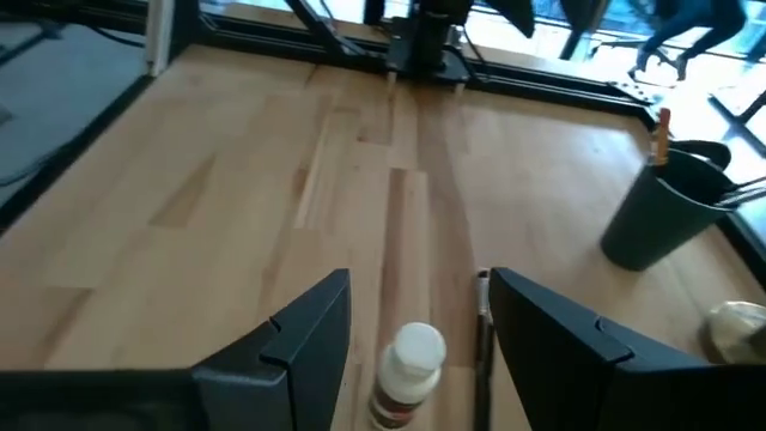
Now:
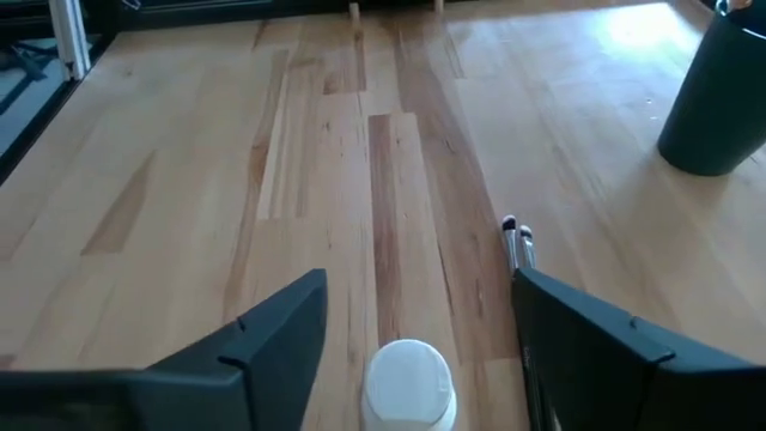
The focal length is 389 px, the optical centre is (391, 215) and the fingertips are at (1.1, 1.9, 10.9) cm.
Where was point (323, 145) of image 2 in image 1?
[352, 182]
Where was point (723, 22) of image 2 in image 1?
[648, 170]
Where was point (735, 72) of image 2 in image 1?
[651, 204]
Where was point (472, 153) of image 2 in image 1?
[465, 215]
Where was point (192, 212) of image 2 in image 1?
[242, 210]
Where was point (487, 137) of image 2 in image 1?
[479, 205]
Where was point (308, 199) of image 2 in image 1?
[336, 221]
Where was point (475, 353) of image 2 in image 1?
[444, 362]
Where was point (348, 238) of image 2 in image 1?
[364, 258]
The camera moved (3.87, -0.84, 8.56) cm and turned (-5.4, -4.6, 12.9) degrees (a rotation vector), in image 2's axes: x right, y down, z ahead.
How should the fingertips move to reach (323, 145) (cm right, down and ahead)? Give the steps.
In image 1: (352, 182)
Lens distortion: small
With the camera's turn undone = (352, 182) rotated by (5.4, 4.6, -12.9) degrees = (372, 151)
Disparity in x = 372 - 323 = 49 px
Pixels from centre = 372 - 391 = -19 px
Depth = (focal length · move right - pixels from centre · move ahead) / disparity = (389 · 3.87 - (-19) · 8.56) / 49 = (1505.43 - (-162.64)) / 49 = 1668.07 / 49 = 34.0 cm
Right of the camera = (x - centre x) · depth / focal length = (323 - 391) · 34.0 / 389 = -5.9 cm
Down from the camera = (y - centre y) · depth / focal length = (145 - 215) · 34.0 / 389 = -6.1 cm
From the fingertips = (right, down, depth) - fingertips = (-5.9, -6.1, 34.0) - (1.1, 1.9, 10.9) = (-7.0, -8.0, 23.1) cm
Between the fingers? no
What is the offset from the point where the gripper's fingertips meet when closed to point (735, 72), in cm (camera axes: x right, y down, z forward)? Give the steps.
In image 1: (651, 204)
Lens distortion: small
With the camera's turn undone = (651, 204) rotated by (5.4, 4.6, -12.9) degrees = (689, 100)
Disparity in x = 689 - 735 = -46 px
Pixels from centre = 689 - 391 = 298 px
Depth = (focal length · move right - pixels from centre · move ahead) / disparity = (389 · 3.87 - 298 · 8.56) / (-46) = (1505.43 - 2550.88) / (-46) = -1045.45 / (-46) = 22.7 cm
Right of the camera ≈ 20.4 cm
Down from the camera ≈ -8.4 cm
From the fingertips = (right, down, depth) - fingertips = (20.4, -8.4, 22.7) - (1.1, 1.9, 10.9) = (19.3, -10.3, 11.8) cm
Between the fingers? no
